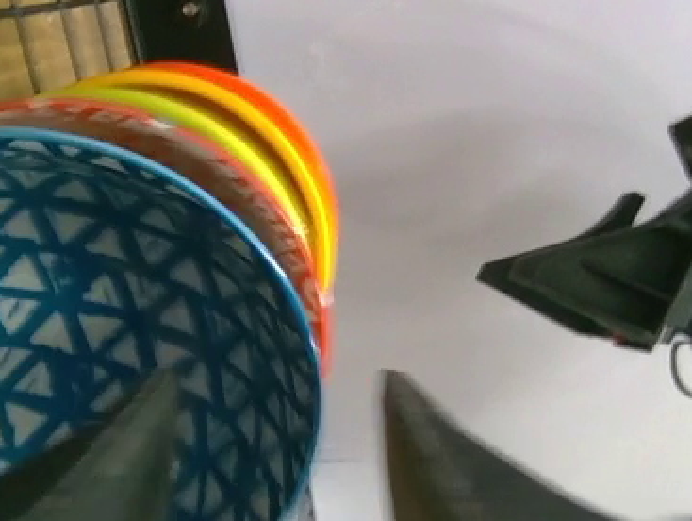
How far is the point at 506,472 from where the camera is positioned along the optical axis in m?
0.093

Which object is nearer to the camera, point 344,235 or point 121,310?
point 121,310

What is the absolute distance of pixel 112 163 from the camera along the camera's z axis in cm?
14.3

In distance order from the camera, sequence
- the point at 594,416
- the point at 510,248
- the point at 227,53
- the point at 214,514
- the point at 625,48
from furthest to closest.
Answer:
the point at 594,416
the point at 510,248
the point at 625,48
the point at 227,53
the point at 214,514

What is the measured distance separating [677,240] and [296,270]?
0.307 m

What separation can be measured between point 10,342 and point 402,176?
1.506 ft

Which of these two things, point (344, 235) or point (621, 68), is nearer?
point (621, 68)

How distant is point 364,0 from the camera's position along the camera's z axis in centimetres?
56.7

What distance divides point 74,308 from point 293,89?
0.440 m

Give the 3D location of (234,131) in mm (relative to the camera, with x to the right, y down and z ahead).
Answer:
(-30, -34, 197)

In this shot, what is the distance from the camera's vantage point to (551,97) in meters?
0.582

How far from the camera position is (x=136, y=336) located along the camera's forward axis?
0.182m

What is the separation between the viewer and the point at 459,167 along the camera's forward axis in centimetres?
60.6

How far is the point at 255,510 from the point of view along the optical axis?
0.541ft

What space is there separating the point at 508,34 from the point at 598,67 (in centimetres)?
7.3

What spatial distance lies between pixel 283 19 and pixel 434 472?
0.531 meters

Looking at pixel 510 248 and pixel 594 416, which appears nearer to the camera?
pixel 510 248

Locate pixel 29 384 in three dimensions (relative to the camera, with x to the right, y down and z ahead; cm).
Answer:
(-8.2, 3.2, 18.6)

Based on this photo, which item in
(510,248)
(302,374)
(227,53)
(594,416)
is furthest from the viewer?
(594,416)

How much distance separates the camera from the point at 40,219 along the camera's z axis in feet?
0.541

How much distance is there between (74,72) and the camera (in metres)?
0.288

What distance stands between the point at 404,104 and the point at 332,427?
0.307 metres

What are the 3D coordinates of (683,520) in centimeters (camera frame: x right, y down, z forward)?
(31.6, 24.3, 69.2)
